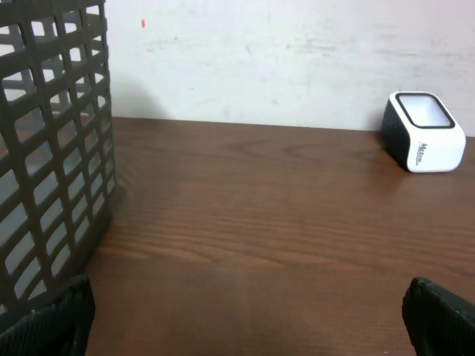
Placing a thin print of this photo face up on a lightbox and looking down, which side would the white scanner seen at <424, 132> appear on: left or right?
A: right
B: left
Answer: A
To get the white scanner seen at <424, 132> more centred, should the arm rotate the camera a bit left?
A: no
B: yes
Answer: A
